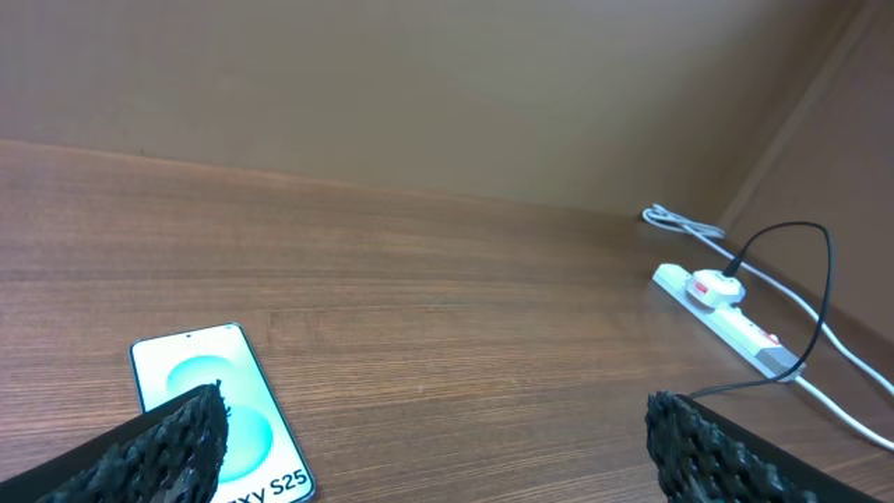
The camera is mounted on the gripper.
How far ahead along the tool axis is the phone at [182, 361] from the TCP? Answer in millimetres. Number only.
157

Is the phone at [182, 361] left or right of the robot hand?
left

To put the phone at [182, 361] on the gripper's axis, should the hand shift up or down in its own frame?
down

